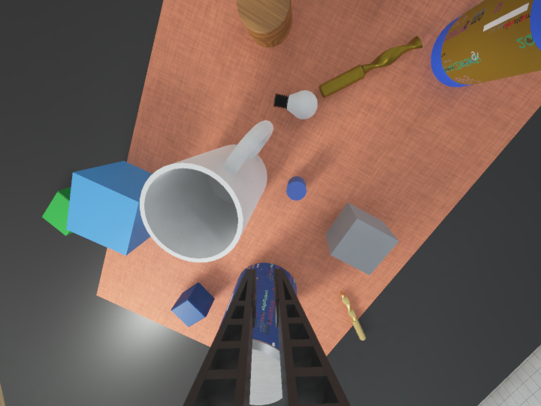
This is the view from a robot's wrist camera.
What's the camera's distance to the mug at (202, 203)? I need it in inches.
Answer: 8.5
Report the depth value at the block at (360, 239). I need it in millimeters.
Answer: 204
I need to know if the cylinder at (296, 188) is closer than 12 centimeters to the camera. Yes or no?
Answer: no
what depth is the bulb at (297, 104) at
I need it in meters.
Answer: 0.192
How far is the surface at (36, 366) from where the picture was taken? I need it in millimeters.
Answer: 406
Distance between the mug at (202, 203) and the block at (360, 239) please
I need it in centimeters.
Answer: 14.9
